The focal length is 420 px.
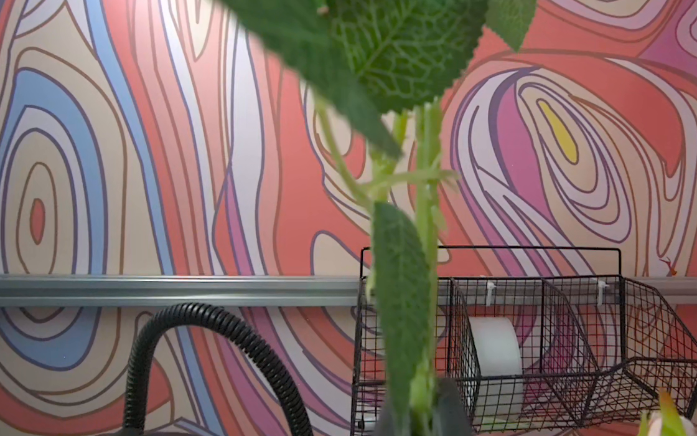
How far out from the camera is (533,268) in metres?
0.559

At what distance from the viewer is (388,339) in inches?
3.18

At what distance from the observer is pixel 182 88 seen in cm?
58.4

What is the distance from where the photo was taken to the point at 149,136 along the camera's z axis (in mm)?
587

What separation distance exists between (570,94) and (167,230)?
0.580m

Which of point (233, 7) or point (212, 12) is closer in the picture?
point (233, 7)

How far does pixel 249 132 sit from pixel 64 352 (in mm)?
322

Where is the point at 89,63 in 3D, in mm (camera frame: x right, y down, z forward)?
(-327, -193, 591)

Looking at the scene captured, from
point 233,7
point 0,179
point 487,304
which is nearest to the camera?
point 233,7

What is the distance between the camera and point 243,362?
58.1cm

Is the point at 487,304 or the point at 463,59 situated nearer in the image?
the point at 463,59

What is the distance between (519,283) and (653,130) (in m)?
0.305

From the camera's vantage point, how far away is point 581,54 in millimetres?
554

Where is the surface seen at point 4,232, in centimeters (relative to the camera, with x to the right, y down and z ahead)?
(-40.7, 0.8, 59.7)

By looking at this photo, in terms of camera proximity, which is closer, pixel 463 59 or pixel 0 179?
pixel 463 59

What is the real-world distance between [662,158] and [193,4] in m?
0.704

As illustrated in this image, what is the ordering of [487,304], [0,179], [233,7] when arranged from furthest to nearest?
1. [0,179]
2. [487,304]
3. [233,7]

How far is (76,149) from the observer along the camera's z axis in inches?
23.31

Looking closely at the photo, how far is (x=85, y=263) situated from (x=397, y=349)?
0.604m

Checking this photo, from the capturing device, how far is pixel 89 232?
0.591m

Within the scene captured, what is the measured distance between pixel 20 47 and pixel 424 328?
0.705m

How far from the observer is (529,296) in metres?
0.547

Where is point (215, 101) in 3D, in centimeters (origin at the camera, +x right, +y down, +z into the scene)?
(-17.0, -14.9, 58.1)
